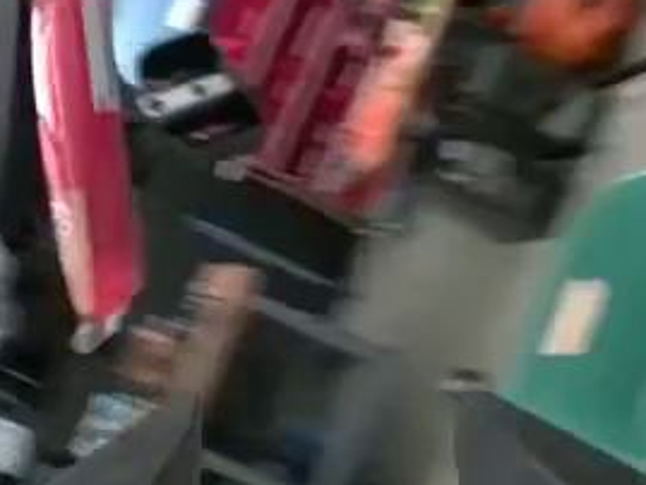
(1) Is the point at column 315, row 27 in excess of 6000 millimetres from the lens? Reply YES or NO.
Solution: NO
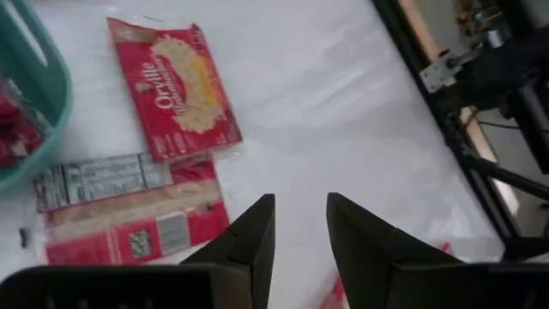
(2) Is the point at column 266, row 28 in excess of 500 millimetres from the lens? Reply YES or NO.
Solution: NO
